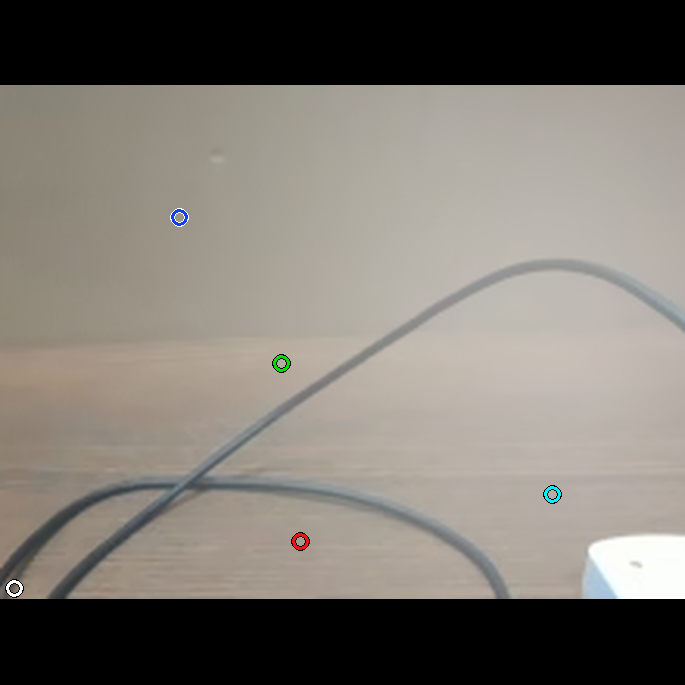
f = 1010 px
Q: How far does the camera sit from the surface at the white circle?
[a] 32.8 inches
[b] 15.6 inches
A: b
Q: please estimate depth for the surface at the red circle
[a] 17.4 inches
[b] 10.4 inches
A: a
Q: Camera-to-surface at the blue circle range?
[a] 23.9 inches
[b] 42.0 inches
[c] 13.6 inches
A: a
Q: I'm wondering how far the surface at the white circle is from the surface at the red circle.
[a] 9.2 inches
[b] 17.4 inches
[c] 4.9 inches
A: c
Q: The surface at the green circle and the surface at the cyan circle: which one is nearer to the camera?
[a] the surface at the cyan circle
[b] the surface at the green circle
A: a
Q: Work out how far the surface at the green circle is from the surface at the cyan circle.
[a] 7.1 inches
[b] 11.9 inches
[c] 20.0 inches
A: a
